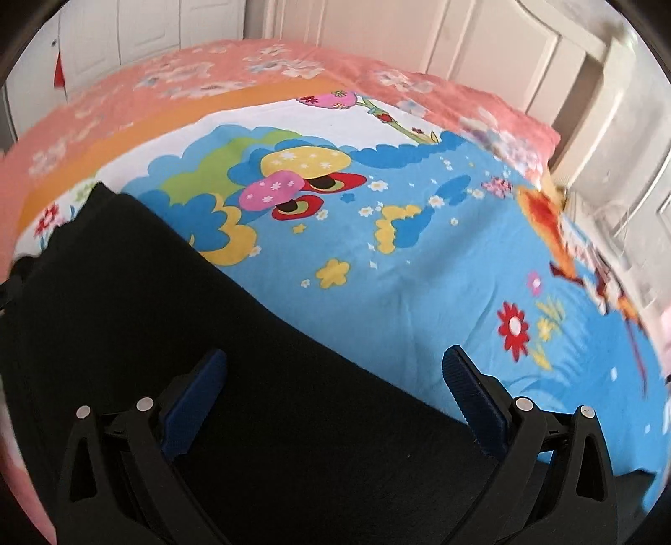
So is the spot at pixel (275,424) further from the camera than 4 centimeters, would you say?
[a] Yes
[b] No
[a]
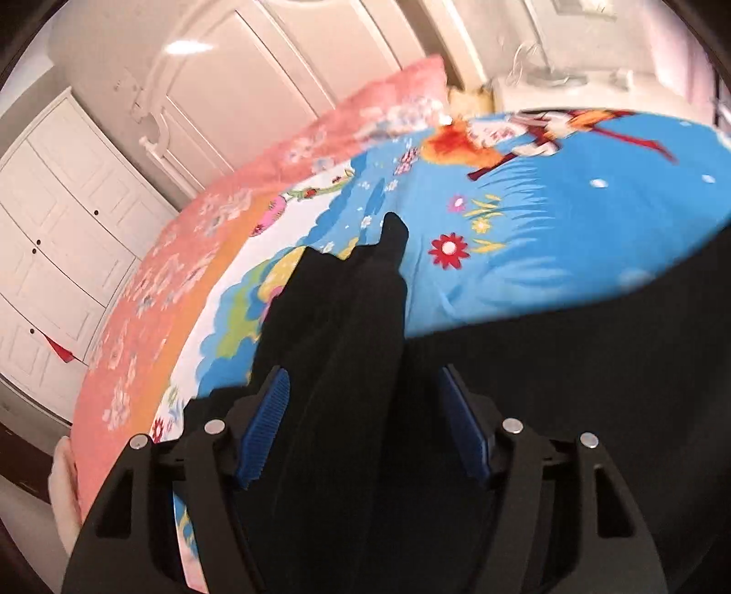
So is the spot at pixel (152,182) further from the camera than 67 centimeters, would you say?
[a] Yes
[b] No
[a]
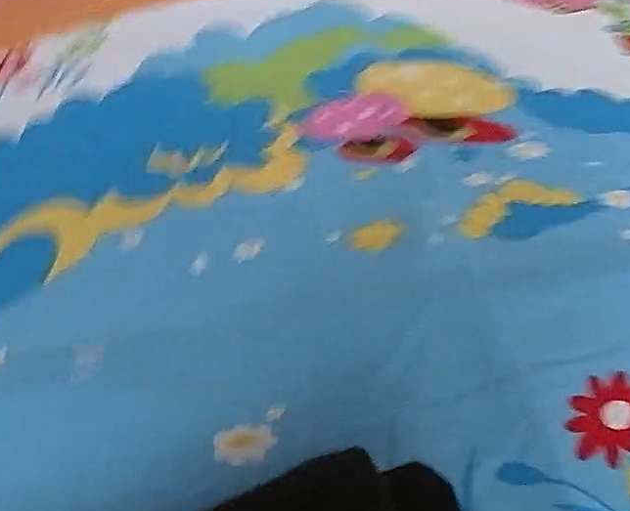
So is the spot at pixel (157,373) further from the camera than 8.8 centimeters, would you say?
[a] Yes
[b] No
[a]
